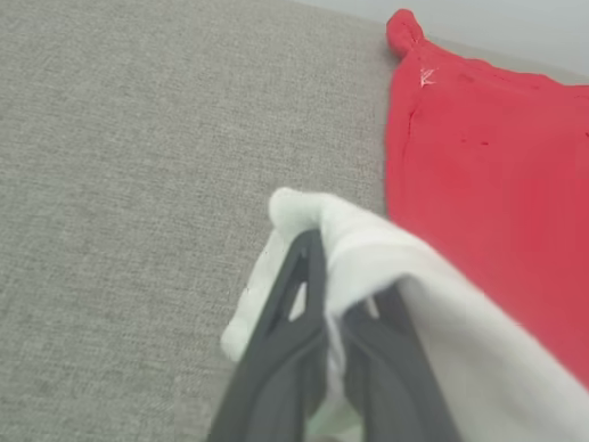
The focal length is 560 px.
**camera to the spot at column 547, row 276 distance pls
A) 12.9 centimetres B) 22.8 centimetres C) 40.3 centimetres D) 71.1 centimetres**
B

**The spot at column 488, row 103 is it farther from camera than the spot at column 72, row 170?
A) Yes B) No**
A

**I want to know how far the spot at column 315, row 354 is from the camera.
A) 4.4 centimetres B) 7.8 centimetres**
B

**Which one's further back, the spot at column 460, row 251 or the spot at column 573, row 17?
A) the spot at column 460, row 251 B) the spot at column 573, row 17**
B

